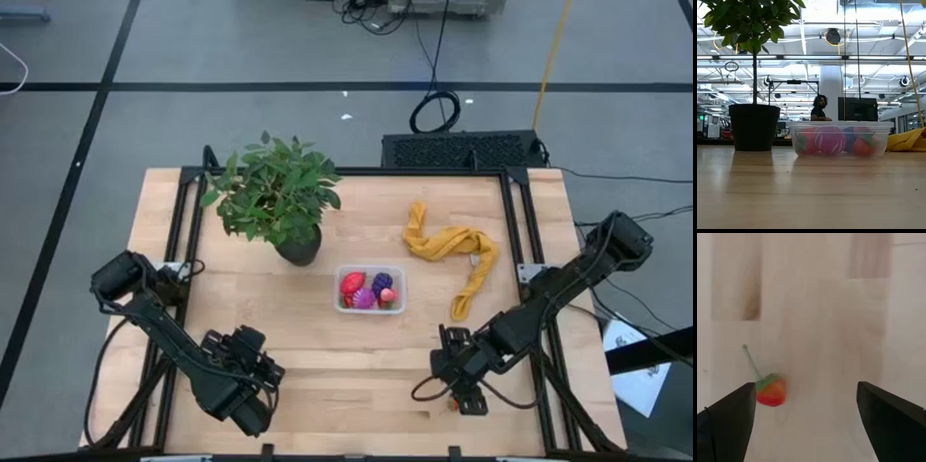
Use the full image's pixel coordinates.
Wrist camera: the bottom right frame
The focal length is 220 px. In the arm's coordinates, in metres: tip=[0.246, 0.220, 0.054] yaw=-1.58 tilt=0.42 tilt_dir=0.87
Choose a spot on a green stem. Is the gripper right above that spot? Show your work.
Green stem: pixel (752, 361)
Spot straight below the gripper: (823, 371)
Error right in the image ≈ -0.059 m
Error up in the image ≈ 0.004 m
Image right, in the arm's axes = (cos(yaw), sin(yaw)) = (cos(-1.58), sin(-1.58)) = (-0.009, -1.000)
Image up, in the arm's axes = (-sin(yaw), cos(yaw)) = (1.000, -0.009)
Move = error right × image right + error up × image up = -0.059 × (-0.009, -1.000) + 0.004 × (1.000, -0.009) = (0.005, 0.059) m
New position = tip + move = (0.246, 0.220) + (0.005, 0.059) = (0.251, 0.279) m
Length of the move = √(0.005² + 0.059²) = 0.059 m
Lined up (within 0.02 m)? 0.059 ≥ 0.02, so no
